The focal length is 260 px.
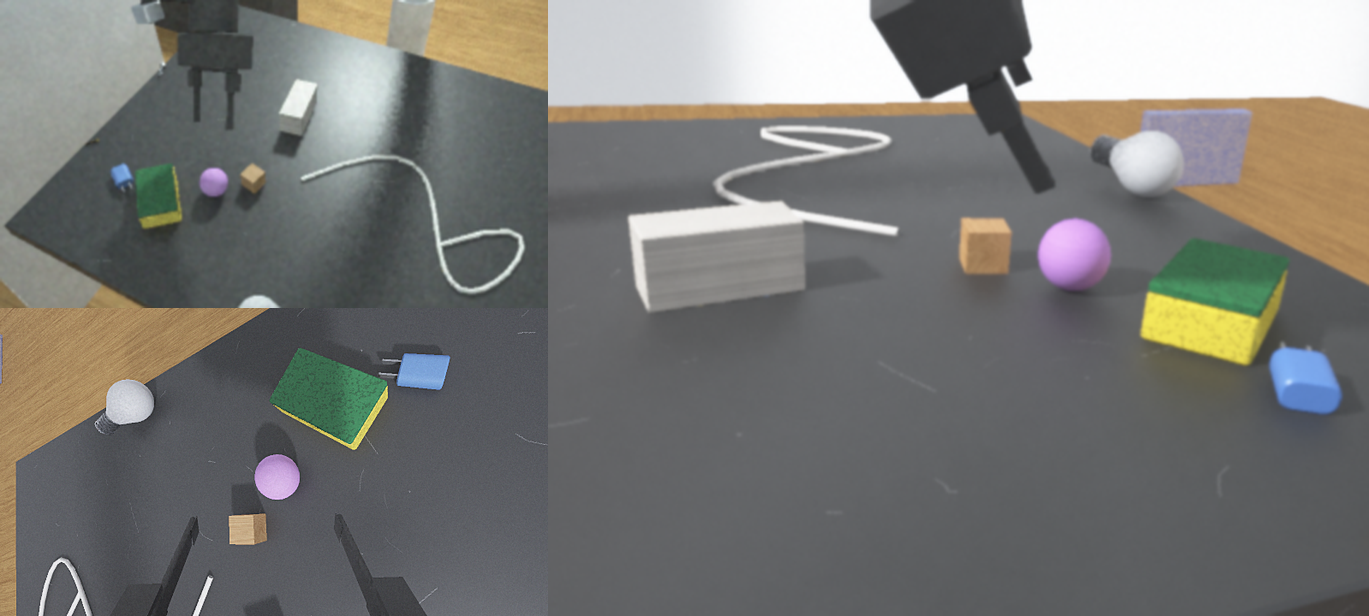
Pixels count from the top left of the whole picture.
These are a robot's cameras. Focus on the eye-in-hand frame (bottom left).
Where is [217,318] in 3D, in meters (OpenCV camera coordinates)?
(-0.286, -0.732, 1.351)

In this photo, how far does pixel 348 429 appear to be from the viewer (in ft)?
0.72

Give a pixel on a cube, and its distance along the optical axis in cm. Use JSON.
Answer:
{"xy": [248, 529], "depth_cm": 25.1}

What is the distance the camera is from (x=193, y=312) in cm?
143.0

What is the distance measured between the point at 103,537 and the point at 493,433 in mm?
461

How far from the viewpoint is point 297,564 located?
0.835 feet

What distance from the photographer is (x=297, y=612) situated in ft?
0.81

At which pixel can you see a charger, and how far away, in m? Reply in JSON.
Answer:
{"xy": [419, 370], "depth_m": 0.218}

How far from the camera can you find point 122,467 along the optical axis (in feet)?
1.23

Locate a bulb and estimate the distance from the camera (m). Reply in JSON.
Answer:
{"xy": [125, 405], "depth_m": 0.321}

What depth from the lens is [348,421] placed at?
0.22 m

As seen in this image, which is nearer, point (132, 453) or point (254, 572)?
point (254, 572)

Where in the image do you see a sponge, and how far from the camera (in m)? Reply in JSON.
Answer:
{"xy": [330, 397], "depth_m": 0.228}

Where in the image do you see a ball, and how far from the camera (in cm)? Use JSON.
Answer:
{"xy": [277, 476], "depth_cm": 23.0}

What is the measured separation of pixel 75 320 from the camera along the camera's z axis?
191.8 centimetres

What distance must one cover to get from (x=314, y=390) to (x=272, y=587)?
0.19 m

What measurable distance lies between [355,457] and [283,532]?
0.10 meters

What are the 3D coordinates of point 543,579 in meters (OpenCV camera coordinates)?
(0.186, 0.081, 0.183)

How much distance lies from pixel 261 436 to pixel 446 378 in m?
0.18

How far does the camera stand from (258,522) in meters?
0.26

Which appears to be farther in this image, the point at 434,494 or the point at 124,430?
the point at 124,430

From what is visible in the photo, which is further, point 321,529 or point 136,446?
point 136,446
